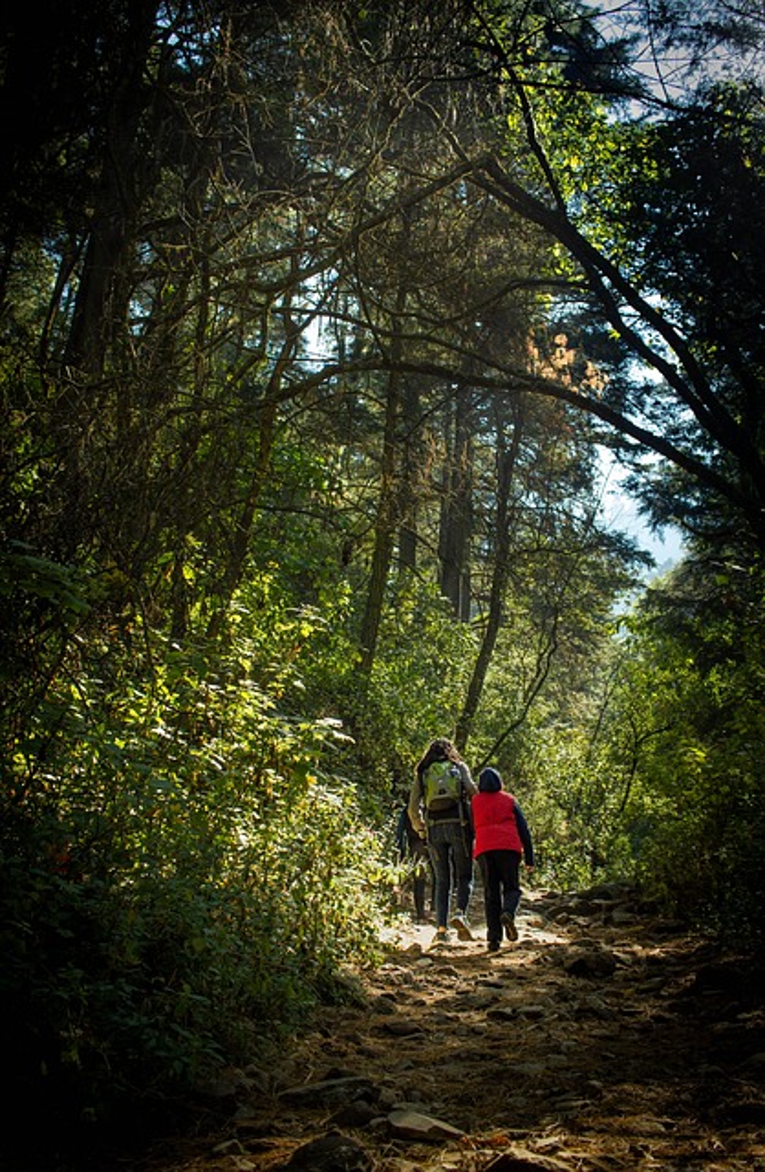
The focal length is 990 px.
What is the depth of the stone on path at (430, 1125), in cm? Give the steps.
Endpoints: (386, 1122), (464, 1132)
True size ~ 31.0 cm
Size in the image = sqrt((464 - 386)**2 + (1132 - 1122)**2) = 79 px
Distance from the camera = focal length * true size / size in the image = 990 * 31.0 / 79 = 388.5 cm
